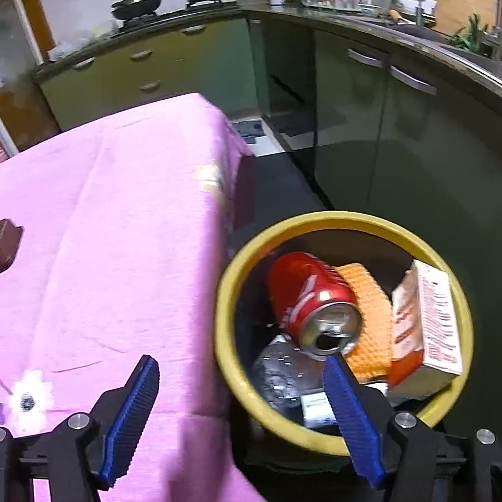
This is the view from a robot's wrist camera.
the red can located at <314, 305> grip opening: 6.2 cm
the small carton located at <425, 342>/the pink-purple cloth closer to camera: The small carton
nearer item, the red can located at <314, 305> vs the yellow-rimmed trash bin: The red can
